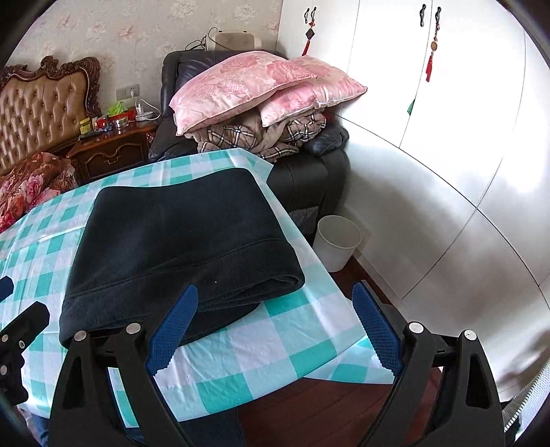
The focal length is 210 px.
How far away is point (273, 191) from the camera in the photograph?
84.4 centimetres

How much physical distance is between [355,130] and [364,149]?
0.108 metres

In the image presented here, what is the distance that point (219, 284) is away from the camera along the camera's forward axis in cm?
21.8

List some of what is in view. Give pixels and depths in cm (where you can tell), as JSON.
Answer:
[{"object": "dark armchair", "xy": [309, 172], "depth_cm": 89.9}, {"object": "white bin", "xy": [337, 241]}]

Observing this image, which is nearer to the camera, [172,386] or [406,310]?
[172,386]

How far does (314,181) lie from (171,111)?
917mm

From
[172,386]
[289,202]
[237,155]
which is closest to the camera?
[172,386]

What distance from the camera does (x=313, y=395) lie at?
1.798 ft

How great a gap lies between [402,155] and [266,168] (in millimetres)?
567

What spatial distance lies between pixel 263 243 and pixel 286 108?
0.708m

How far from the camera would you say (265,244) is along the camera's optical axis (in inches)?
9.88

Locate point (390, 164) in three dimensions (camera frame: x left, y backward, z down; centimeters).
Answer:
(-49.3, -79.6, -27.8)

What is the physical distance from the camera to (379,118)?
767 millimetres

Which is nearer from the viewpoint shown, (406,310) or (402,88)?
(402,88)

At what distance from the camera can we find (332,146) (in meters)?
0.920

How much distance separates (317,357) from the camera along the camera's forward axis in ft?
0.715

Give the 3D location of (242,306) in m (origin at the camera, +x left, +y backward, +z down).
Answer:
(0.043, -0.245, 0.096)

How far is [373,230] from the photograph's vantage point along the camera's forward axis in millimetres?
984
